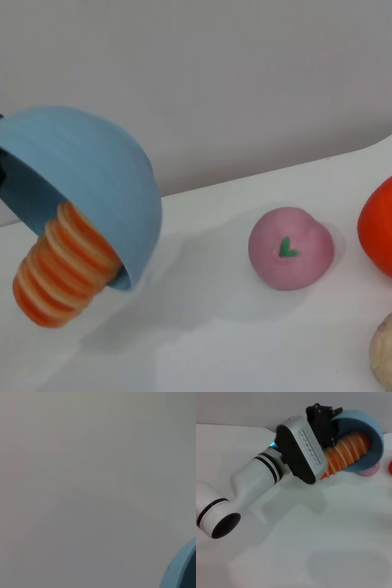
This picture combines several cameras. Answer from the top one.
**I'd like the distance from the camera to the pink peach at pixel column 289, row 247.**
about 37.2 cm

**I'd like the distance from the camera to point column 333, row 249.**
about 38.6 cm

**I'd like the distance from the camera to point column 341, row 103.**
about 47.4 cm

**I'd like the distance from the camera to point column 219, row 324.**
about 40.5 cm

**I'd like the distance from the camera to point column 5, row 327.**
about 61.2 cm

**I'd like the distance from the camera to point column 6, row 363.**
about 55.1 cm

